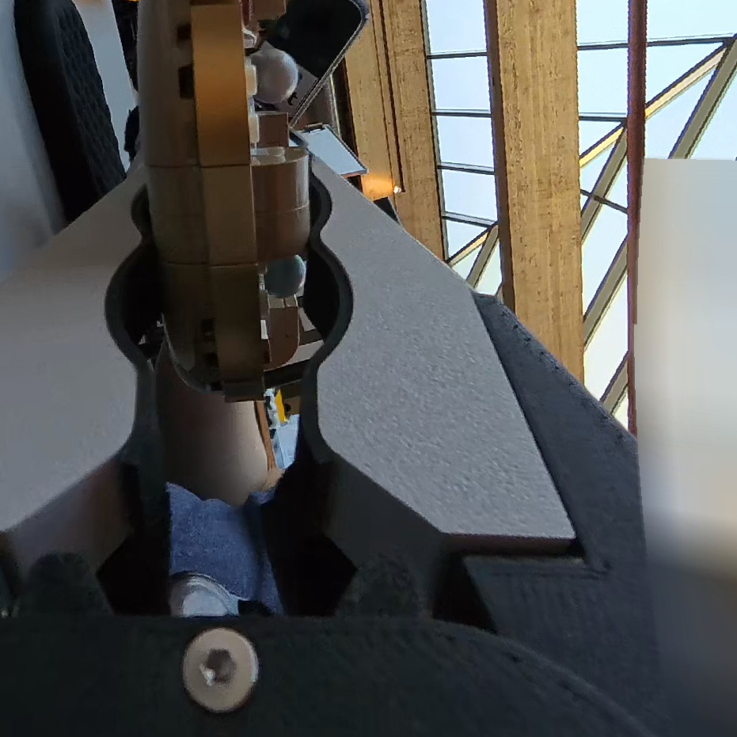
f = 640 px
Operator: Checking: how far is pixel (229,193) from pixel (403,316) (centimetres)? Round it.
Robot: 3 centimetres
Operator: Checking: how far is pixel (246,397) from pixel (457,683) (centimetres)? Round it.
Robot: 7 centimetres
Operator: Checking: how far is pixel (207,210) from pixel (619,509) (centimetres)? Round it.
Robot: 6 centimetres
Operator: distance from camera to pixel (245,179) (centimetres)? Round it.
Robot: 9 centimetres
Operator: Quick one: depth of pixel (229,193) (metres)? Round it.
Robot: 0.09 metres
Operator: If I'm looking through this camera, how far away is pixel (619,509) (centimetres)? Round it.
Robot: 8 centimetres
